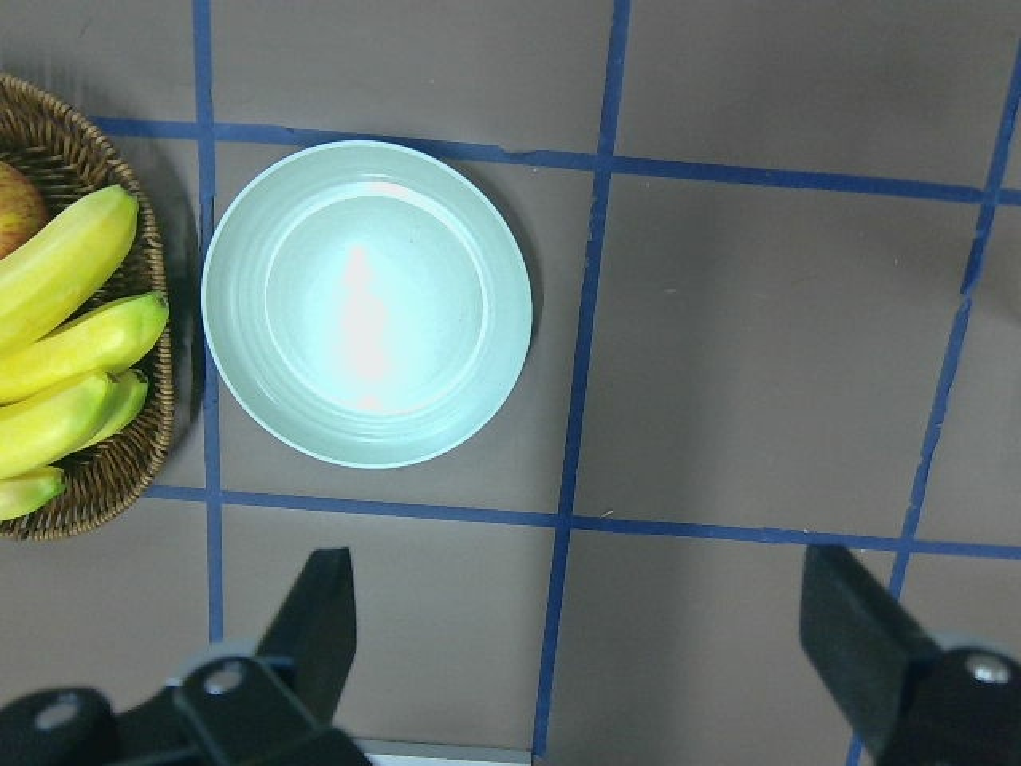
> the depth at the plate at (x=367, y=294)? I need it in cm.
Roughly 46.2 centimetres from the viewpoint.
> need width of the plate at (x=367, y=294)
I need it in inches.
It's about 7.7 inches across.
